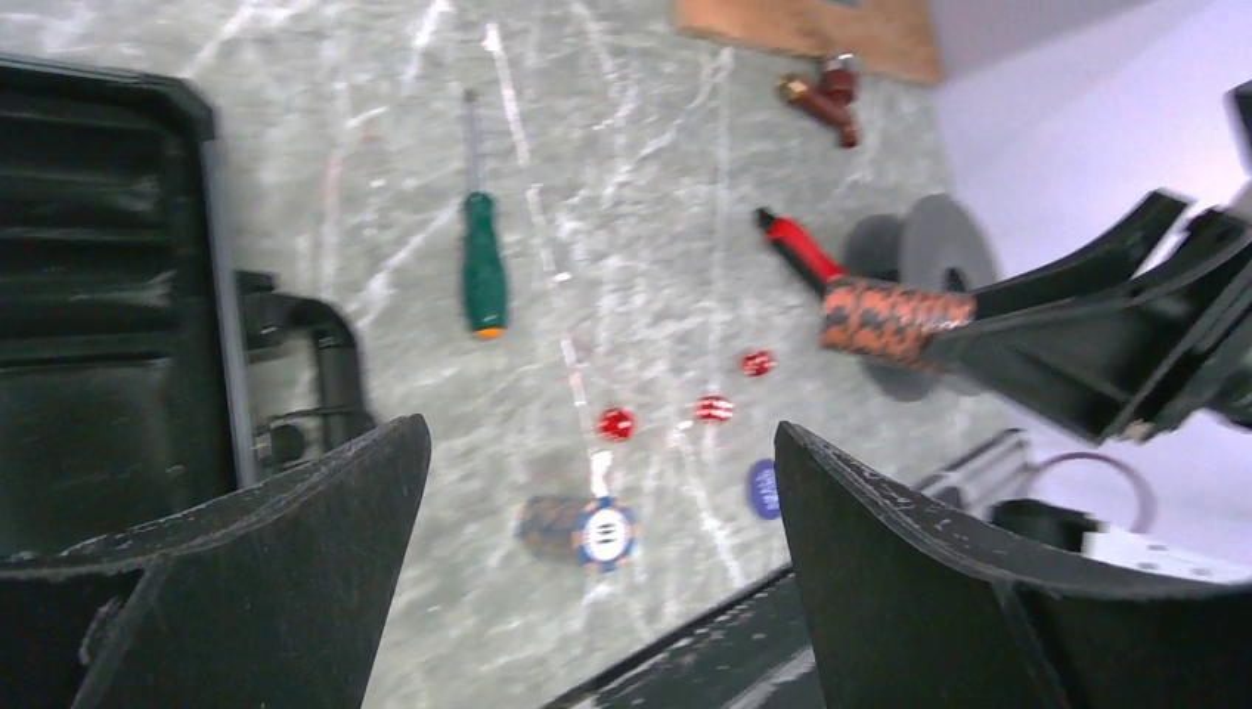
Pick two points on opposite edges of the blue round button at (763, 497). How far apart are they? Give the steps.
Actual span ~ 4.6 cm
Endpoints: (758, 462), (766, 519)
Span in the image = sqrt((766 - 758)**2 + (519 - 462)**2) = 58 px
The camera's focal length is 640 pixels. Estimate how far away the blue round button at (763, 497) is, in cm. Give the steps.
Distance = focal length * actual span / span in the image = 640 * 4.6 / 58 = 50.8 cm
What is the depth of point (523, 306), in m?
0.410
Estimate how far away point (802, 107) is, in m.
0.607
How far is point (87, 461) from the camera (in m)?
0.267
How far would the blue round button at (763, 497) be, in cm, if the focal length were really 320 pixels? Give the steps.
Distance = focal length * actual span / span in the image = 320 * 4.6 / 58 = 25.4 cm
